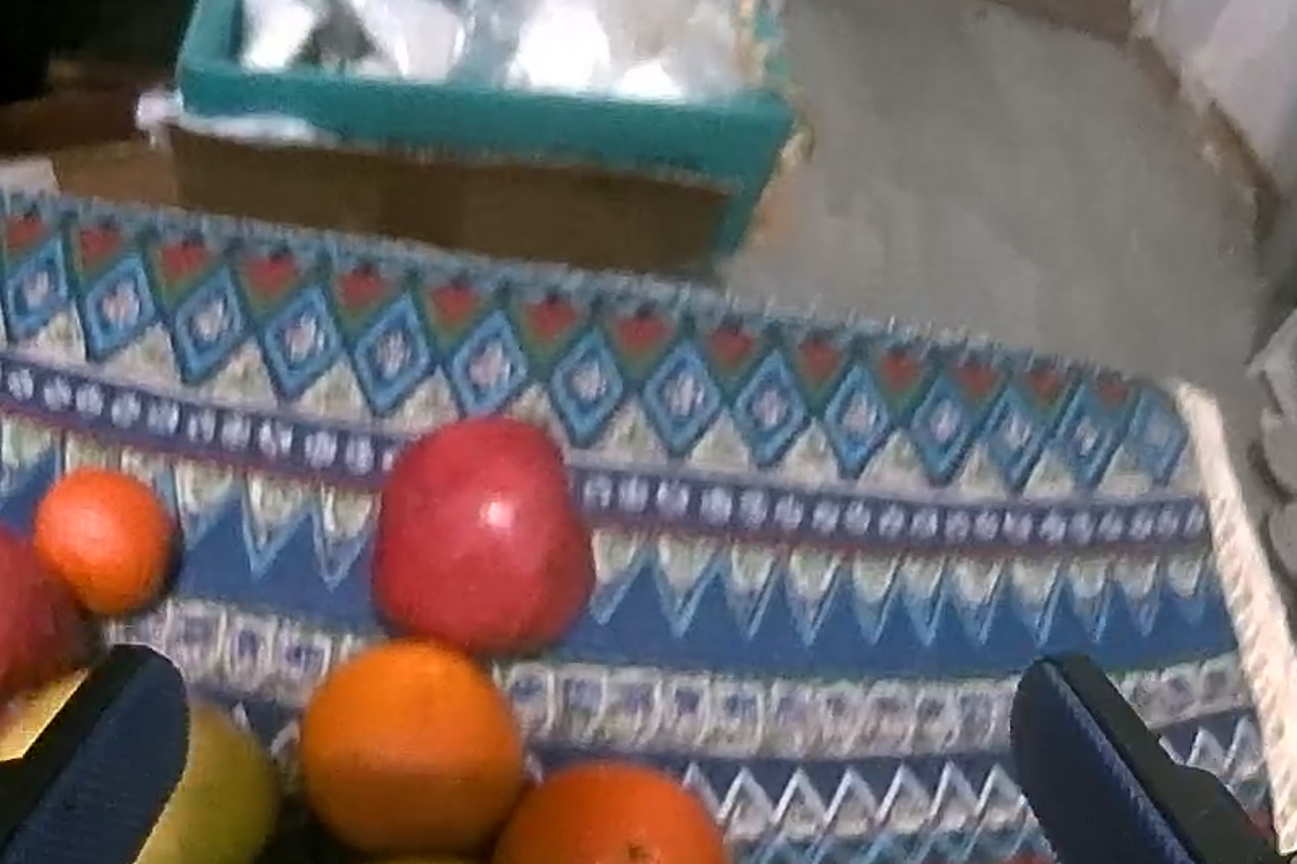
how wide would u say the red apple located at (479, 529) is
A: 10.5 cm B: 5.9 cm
B
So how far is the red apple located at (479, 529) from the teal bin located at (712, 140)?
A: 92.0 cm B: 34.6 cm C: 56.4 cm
B
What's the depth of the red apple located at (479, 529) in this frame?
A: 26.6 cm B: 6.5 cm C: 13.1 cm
A
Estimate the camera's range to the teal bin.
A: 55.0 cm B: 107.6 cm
A
